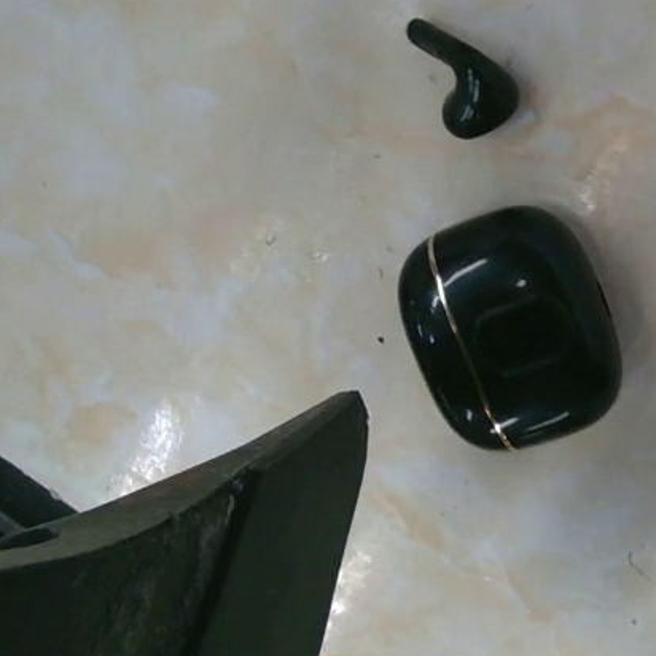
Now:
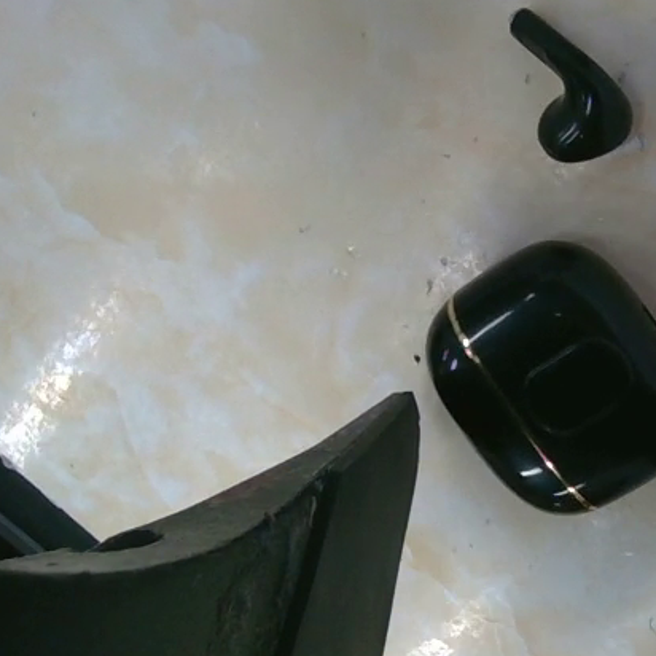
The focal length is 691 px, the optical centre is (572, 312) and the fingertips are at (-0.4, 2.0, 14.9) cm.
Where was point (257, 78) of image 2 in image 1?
[215, 120]
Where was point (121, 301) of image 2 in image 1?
[130, 332]
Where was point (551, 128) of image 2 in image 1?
[452, 114]
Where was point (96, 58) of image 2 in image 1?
[86, 128]
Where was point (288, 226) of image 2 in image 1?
[257, 242]
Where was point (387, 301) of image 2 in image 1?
[348, 293]
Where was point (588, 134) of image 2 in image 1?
[481, 113]
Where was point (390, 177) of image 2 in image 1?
[334, 183]
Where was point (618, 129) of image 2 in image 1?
[506, 105]
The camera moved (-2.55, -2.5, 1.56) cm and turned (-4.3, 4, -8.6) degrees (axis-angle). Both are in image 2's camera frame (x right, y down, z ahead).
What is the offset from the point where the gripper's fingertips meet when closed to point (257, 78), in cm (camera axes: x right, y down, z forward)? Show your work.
In image 1: (215, 120)
Lens distortion: small
With the camera's turn undone = (215, 120) rotated by (4.3, -4, 8.6) degrees = (180, -5)
Shift in y = -5 − 78 = -83 px
Pixels from centre = -5 − 312 = -317 px
Depth = (focal length × move down − pixels from centre × move ahead) / shift = (691 × (-2.5) − (-317) × 1.56) / (-83) = (-1727.5 − (-494.52)) / (-83) = -1232.98 / (-83) = 14.9 cm
Right of the camera = (x − centre x) × depth / focal length = (257 − 572) × 14.9 / 691 = -6.8 cm
Down from the camera = (y − centre y) × depth / focal length = (78 − 312) × 14.9 / 691 = -5.0 cm
From the fingertips = (right, down, depth) − fingertips = (-6.8, -5.0, 14.9) − (-0.4, 2.0, 14.9) = (-6.4, -7.0, 0.0) cm
If I closed now, would that point be between the fingertips? no
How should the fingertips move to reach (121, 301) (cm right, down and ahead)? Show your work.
In image 1: (130, 332)
Lens distortion: small
With the camera's turn undone = (130, 332) rotated by (4.3, -4, 8.6) degrees = (63, 206)
Shift in y = 206 − 301 = -95 px
Pixels from centre = 206 − 312 = -106 px
Depth = (focal length × move down − pixels from centre × move ahead) / shift = (691 × (-2.5) − (-106) × 1.56) / (-95) = (-1727.5 − (-165.36)) / (-95) = -1562.14 / (-95) = 16.4 cm
Right of the camera = (x − centre x) × depth / focal length = (121 − 572) × 16.4 / 691 = -10.7 cm
Down from the camera = (y − centre y) × depth / focal length = (301 − 312) × 16.4 / 691 = -0.3 cm
From the fingertips = (right, down, depth) − fingertips = (-10.7, -0.3, 16.4) − (-0.4, 2.0, 14.9) = (-10.3, -2.3, 1.5) cm
If I closed now, would that point be between the fingertips? no
